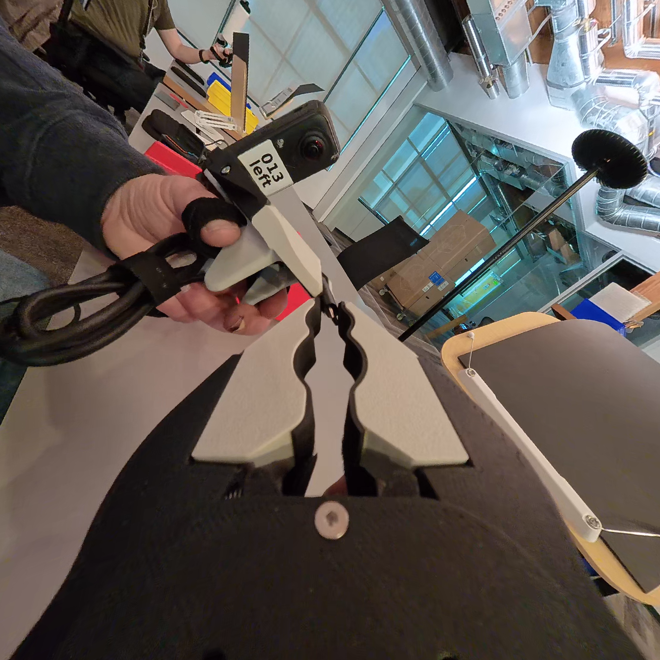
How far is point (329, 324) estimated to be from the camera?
2.111 ft

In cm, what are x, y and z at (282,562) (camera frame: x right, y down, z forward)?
(-0.8, 3.7, 4.4)

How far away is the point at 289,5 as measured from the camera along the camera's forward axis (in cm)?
354.6

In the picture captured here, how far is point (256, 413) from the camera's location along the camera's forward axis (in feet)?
0.24

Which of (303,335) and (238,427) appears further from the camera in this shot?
(303,335)

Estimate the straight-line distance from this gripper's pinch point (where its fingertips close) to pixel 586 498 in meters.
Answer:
0.38

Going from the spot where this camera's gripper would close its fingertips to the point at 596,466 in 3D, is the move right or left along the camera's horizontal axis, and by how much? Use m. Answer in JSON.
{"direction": "right", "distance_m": 0.316}

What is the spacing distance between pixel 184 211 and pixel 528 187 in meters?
5.98

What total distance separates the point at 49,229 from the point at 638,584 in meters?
1.89

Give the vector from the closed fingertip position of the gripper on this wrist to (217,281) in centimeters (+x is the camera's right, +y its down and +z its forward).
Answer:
(-6.4, -1.3, 0.5)

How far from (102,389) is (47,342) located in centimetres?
16.0

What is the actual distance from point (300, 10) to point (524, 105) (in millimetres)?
3094

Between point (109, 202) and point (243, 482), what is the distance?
9.48 inches

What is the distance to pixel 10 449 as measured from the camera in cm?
17.5

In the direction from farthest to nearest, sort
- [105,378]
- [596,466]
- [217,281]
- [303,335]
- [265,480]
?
[596,466] > [105,378] > [217,281] > [303,335] > [265,480]

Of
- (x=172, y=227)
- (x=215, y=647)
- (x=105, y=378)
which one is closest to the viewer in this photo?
(x=215, y=647)

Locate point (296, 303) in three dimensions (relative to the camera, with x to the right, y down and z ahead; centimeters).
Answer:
(-5.5, -4.4, 45.0)

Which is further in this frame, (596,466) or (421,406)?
(596,466)

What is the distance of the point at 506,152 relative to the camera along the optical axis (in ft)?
13.56

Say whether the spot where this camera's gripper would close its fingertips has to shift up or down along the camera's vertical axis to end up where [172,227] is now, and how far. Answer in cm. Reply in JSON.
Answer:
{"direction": "up", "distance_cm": 5.6}

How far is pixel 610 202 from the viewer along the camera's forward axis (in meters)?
2.79

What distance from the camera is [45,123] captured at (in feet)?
0.65

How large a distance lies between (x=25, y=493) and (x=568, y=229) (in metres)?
5.71

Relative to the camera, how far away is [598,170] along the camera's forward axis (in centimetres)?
154.2

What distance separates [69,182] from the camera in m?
0.20

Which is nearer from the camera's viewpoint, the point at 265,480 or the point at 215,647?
the point at 215,647

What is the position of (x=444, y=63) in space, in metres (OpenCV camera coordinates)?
(1.593, -3.721, 3.860)
